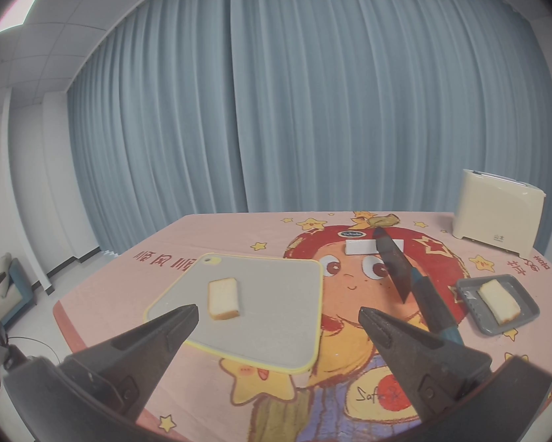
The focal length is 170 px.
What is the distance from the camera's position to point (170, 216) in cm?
140.7

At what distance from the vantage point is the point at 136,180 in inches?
53.02

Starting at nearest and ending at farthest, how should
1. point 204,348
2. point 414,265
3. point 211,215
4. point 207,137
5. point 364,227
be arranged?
point 204,348
point 414,265
point 364,227
point 211,215
point 207,137

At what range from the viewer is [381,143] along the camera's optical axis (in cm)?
79.7

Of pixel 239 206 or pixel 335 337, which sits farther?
pixel 239 206

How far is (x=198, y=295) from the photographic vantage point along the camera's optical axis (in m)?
0.247

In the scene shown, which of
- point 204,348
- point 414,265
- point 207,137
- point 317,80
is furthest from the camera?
point 207,137

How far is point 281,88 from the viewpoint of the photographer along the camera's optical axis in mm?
840

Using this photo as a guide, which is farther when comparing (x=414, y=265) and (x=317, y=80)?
(x=317, y=80)

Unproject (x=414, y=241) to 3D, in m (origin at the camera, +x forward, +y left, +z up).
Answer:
(0.316, -0.308, -0.044)

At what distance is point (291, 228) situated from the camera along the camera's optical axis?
1.499 feet

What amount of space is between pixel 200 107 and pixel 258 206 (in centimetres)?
77.7

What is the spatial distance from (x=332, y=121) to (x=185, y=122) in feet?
3.202

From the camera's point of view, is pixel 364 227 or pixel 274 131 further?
pixel 274 131

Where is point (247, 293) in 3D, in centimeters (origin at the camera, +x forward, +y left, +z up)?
(24.6, 4.3, -11.0)

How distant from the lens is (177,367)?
0.139m

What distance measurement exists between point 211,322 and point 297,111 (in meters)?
1.033

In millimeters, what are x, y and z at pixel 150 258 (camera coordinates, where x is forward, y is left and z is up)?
(374, 319, -95)

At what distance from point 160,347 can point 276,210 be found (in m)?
1.064

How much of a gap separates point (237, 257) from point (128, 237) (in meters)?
2.230

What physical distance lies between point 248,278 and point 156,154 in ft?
4.853

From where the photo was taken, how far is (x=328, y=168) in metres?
0.937

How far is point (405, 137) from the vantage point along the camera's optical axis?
0.760 meters
